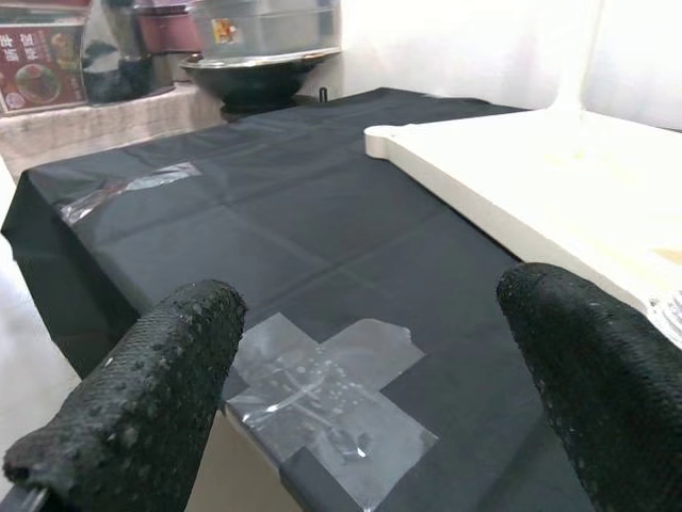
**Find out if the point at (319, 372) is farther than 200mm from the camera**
yes

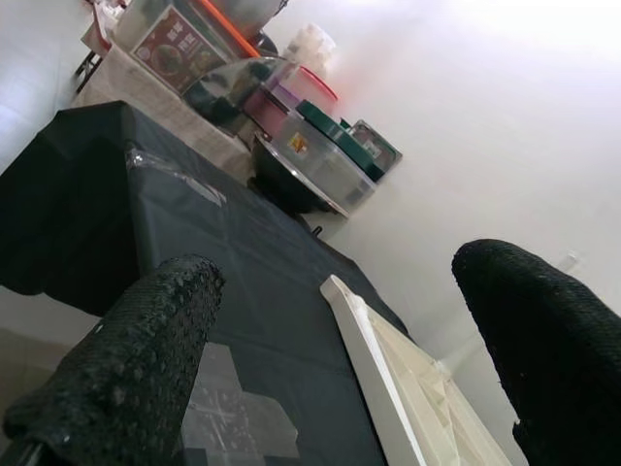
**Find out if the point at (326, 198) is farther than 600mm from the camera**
yes

